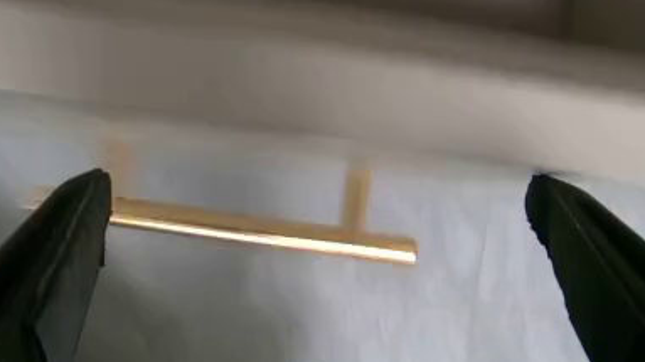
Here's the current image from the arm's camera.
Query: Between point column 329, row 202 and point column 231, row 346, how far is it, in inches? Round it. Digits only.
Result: 3
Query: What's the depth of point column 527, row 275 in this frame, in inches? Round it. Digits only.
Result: 11
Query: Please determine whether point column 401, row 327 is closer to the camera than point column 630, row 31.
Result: No
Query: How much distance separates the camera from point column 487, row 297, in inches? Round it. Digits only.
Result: 11
